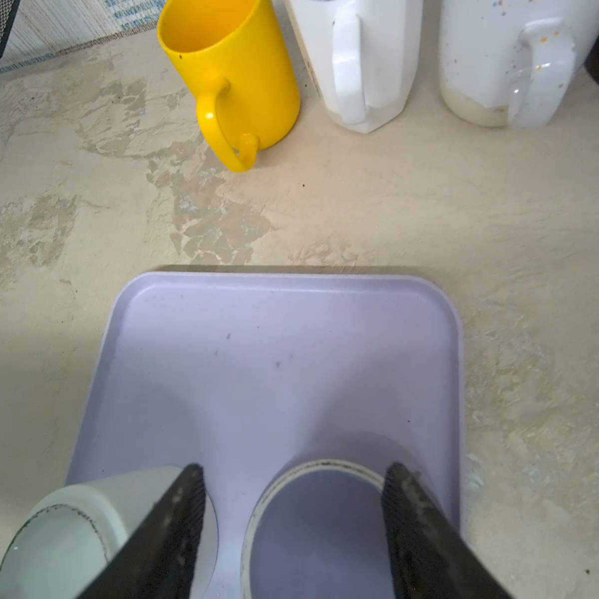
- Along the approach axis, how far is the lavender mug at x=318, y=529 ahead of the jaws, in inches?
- 0.6 inches
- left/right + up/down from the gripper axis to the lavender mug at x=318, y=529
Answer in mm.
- 11 millimetres right, 46 millimetres down
